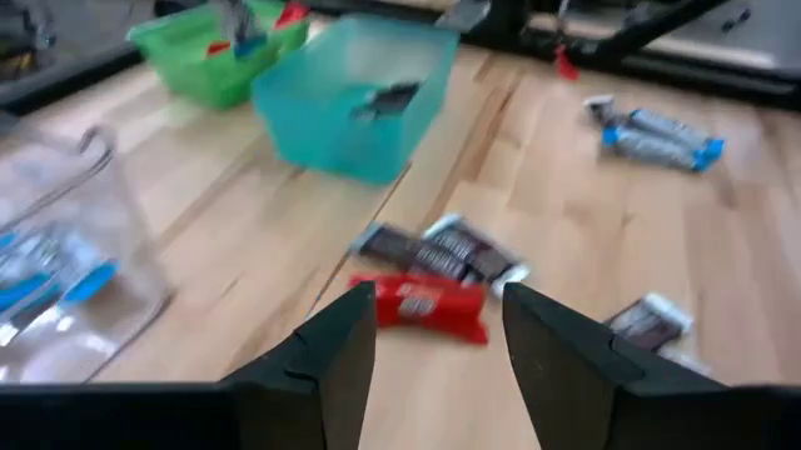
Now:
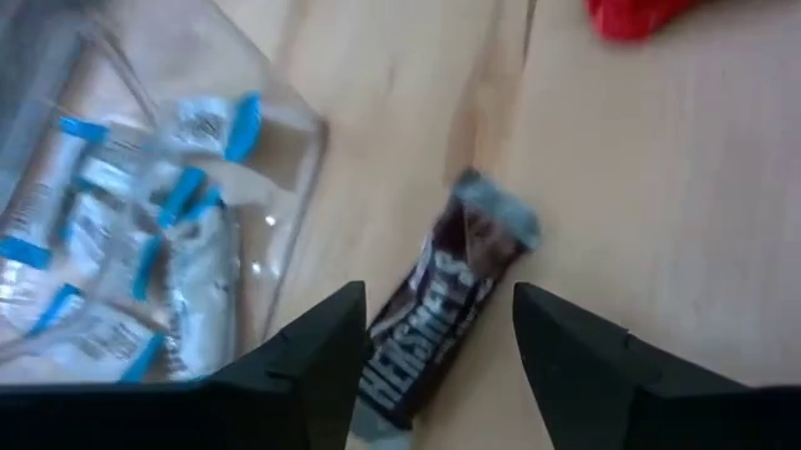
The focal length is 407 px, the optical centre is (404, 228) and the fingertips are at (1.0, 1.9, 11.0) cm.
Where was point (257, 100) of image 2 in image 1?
[120, 262]
